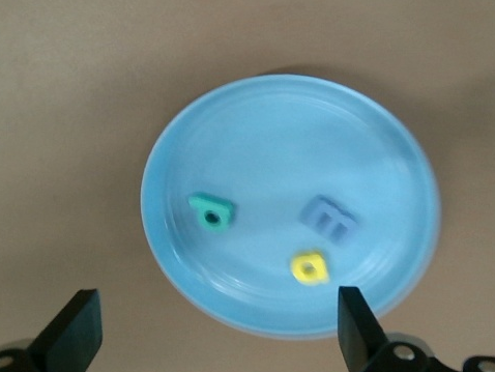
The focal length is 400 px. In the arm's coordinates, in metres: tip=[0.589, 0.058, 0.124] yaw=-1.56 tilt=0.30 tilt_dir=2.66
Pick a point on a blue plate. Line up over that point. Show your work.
Blue plate: pixel (290, 191)
Spot straight below the gripper: (258, 169)
Offset right in the image ≈ 0.024 m
Offset up in the image ≈ -0.015 m
Image right, in the arm's axes = (cos(yaw), sin(yaw)) = (cos(-1.56), sin(-1.56)) = (0.011, -1.000)
Image up, in the arm's axes = (-sin(yaw), cos(yaw)) = (1.000, 0.011)
Move = offset right · image right + offset up · image up = 0.024 · (0.011, -1.000) + (-0.015) · (1.000, 0.011) = (-0.015, -0.024) m
Target = tip + move = (0.589, 0.058) + (-0.015, -0.024) = (0.574, 0.034) m
Distance to move = √((-0.015)² + (-0.024)²) = 0.028 m
Already lined up (within 0.02 m)? 0.028 ≥ 0.02, so no
